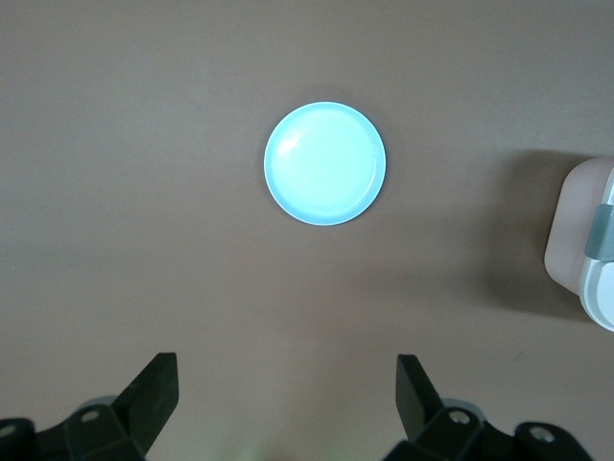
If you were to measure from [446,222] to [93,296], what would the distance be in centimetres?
61.1

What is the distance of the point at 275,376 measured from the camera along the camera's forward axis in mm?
650

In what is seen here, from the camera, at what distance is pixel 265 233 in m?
0.609

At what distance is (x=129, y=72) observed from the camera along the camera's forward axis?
57.9 centimetres

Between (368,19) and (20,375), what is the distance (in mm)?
857

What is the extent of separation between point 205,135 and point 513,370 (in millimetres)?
639

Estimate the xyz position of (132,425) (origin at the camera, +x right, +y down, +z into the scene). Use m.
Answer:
(-0.055, 0.060, 0.115)

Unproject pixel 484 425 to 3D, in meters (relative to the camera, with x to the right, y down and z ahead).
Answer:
(0.051, 0.055, 0.107)

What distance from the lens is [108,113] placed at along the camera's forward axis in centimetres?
59.1

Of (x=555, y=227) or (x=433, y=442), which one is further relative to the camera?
(x=555, y=227)

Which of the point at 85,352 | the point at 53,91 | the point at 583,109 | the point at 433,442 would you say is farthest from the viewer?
the point at 85,352

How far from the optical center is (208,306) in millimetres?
636

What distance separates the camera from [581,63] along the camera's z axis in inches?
21.15

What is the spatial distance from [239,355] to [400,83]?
20.40 inches

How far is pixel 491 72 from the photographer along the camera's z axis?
0.547 metres

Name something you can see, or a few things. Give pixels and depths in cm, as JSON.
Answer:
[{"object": "blue plate", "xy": [323, 163], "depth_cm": 57.8}]

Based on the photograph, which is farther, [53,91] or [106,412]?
[53,91]

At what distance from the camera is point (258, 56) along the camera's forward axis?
56.3cm
